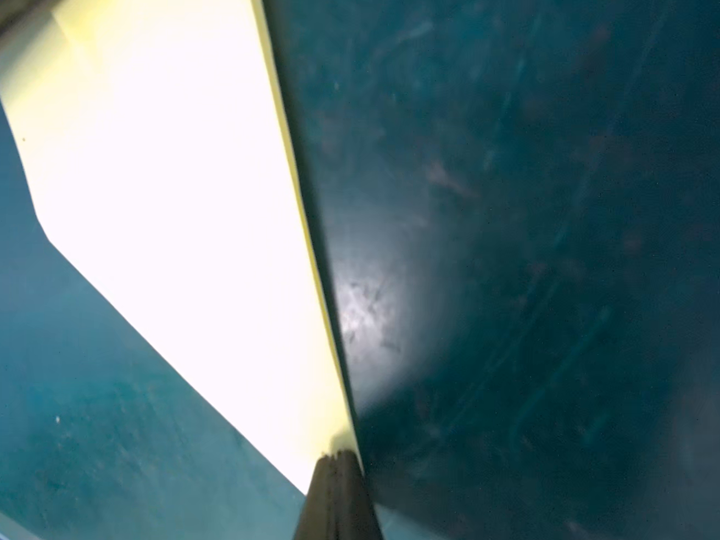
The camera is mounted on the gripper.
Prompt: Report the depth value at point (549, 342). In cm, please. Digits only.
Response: 7.2

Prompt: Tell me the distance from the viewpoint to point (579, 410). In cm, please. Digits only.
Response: 7.4

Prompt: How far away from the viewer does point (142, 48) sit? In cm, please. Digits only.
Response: 8.1

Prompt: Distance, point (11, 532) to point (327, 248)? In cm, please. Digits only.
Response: 28.7

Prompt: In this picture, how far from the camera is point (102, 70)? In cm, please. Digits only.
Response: 8.7

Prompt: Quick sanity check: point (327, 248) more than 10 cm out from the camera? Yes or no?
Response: no

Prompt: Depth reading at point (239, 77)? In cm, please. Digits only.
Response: 7.6

